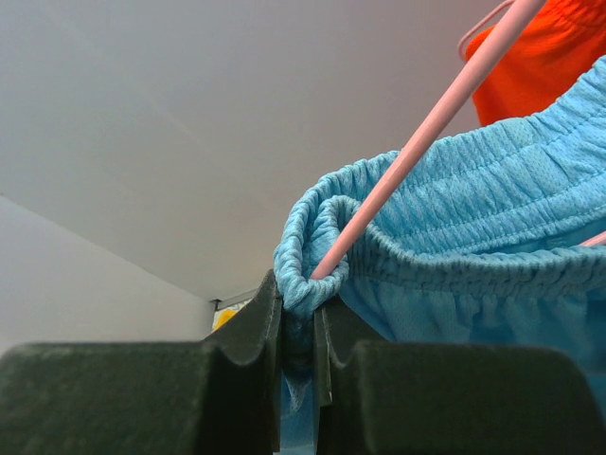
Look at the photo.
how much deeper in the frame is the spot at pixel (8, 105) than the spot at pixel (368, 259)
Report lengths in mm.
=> 420 millimetres
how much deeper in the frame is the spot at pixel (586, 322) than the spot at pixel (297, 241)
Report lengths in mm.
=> 30 millimetres
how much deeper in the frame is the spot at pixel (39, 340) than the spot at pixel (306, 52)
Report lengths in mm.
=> 160 millimetres
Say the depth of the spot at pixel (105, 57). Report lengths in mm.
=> 507 millimetres
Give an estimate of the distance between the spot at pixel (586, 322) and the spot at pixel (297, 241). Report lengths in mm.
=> 125 millimetres
